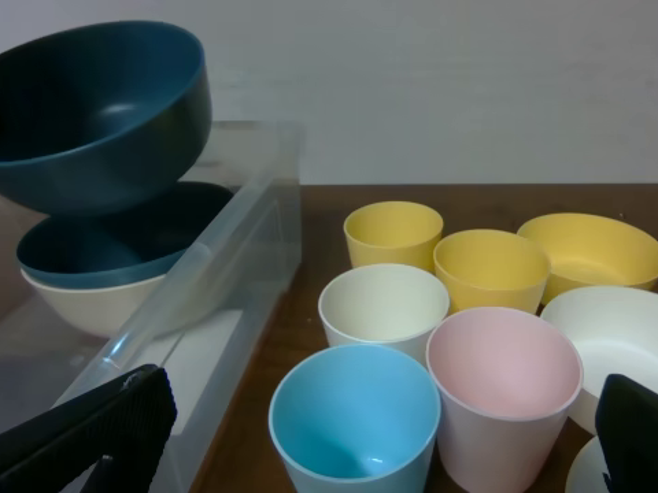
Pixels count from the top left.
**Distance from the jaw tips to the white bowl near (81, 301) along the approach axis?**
19 cm

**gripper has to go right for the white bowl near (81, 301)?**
No

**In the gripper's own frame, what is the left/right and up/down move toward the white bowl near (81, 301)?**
Left: 21 cm / down: 9 cm

